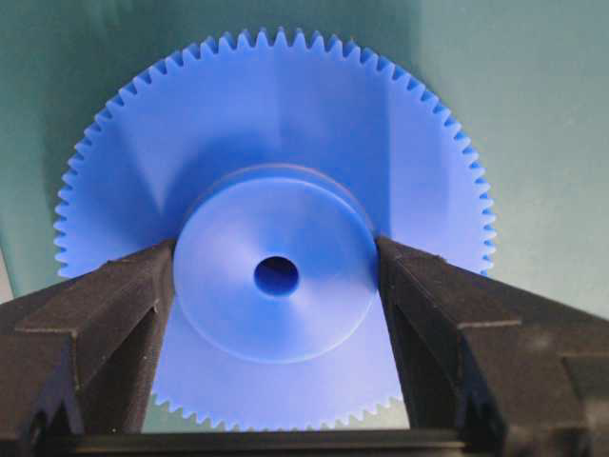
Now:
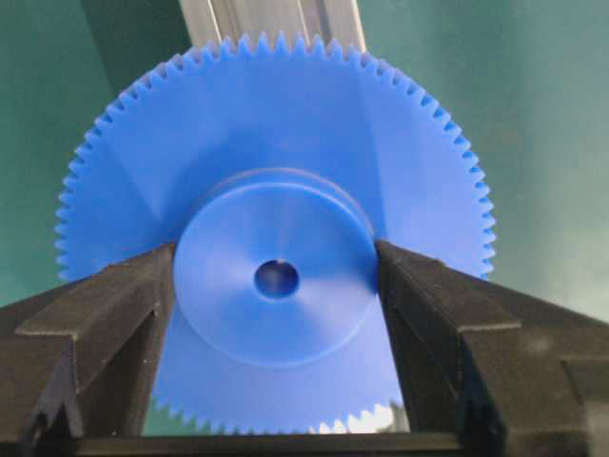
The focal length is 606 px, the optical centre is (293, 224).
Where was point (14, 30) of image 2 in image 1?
out of view
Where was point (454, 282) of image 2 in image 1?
on the gripper
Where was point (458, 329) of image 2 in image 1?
on the gripper
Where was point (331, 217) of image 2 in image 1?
moved
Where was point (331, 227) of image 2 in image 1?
moved
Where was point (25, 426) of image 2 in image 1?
on the gripper
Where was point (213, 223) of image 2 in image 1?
moved
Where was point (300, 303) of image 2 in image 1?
moved
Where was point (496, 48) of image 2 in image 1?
out of view
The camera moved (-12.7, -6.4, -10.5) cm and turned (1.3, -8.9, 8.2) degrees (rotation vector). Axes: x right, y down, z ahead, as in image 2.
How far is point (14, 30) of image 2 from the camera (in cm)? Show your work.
In image 1: out of view, so can't triangulate
Estimated depth ≈ 25.1 cm
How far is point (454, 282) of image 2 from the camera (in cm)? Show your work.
In image 1: it moves with the camera, so can't triangulate
Estimated depth ≈ 12.0 cm
